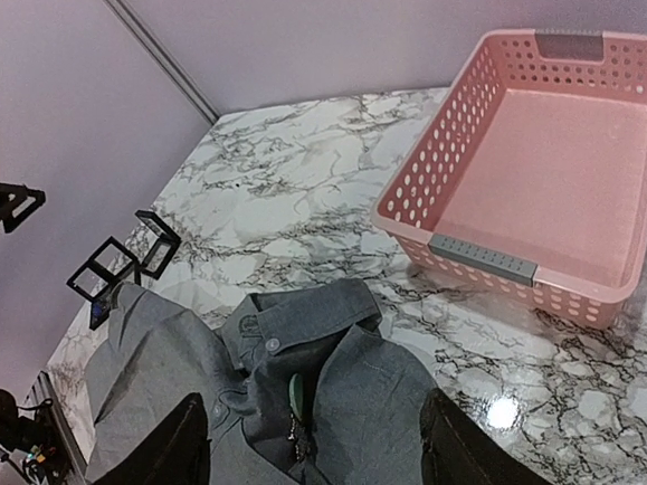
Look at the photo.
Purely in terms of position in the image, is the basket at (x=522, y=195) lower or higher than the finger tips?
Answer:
higher
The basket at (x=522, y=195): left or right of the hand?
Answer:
right
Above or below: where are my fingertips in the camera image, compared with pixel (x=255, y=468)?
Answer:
above
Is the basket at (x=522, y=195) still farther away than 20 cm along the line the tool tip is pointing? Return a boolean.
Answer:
true
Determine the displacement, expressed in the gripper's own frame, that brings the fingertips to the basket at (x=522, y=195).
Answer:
right: 20.5 cm; down: 3.2 cm; forward: 24.2 cm
